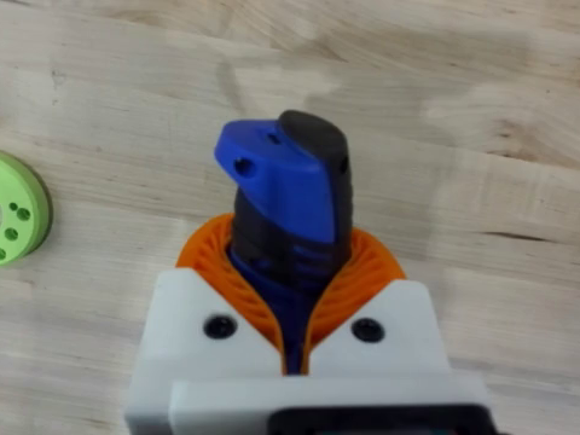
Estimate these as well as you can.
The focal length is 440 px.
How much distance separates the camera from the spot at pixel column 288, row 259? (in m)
It's roughly 0.156 m from the lens.
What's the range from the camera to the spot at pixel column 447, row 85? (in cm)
Somewhere near 31.2 cm.
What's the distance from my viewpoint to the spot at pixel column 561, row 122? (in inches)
It's roughly 12.6 in from the lens.
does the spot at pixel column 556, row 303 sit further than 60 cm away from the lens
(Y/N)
N
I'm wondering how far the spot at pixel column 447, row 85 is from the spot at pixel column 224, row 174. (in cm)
17.3 cm or so.
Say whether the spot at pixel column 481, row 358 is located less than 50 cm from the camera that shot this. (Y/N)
Y
